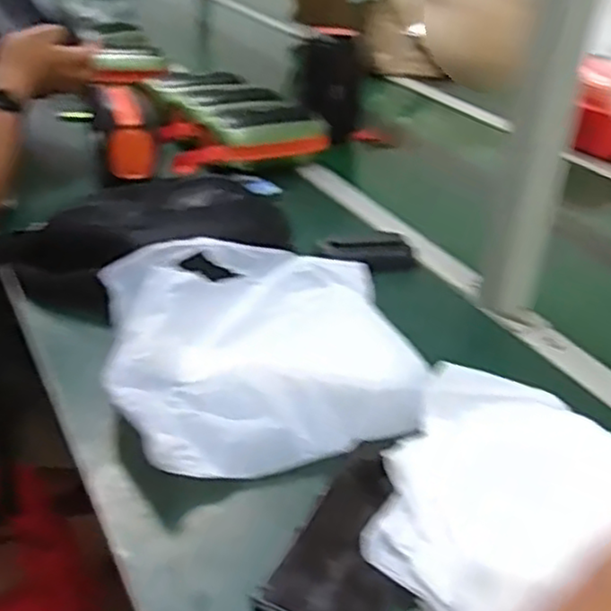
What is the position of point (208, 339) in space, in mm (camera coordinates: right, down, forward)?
(-77, 28, 584)

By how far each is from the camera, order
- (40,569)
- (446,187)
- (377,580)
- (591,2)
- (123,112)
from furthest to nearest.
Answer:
(446,187) > (40,569) > (123,112) > (591,2) > (377,580)

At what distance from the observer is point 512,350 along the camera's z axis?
718mm

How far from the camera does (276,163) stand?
3.341ft

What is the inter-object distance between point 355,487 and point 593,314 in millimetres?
505

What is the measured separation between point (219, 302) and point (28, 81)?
1.583ft

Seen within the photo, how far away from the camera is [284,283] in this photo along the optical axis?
25.64 inches

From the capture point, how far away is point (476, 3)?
1.372 metres

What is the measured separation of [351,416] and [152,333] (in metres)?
0.174

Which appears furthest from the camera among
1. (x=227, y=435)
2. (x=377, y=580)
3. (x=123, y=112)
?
(x=123, y=112)

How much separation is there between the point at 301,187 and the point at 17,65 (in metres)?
0.371

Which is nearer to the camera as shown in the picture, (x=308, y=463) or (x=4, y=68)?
(x=308, y=463)

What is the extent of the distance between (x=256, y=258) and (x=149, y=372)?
6.67 inches

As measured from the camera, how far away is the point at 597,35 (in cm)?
118.6

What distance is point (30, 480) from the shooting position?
1105 mm

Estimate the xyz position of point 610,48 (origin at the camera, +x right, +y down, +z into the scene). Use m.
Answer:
(0.521, -0.439, 1.188)

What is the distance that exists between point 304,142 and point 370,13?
2.226ft

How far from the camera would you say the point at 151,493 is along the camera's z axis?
48.0cm

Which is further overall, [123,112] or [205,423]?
[123,112]

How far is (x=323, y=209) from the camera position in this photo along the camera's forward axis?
0.999 meters

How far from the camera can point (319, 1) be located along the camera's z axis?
5.289ft

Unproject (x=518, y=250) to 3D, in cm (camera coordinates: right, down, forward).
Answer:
(20.2, -5.2, 66.0)

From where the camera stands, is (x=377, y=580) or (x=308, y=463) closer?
(x=377, y=580)
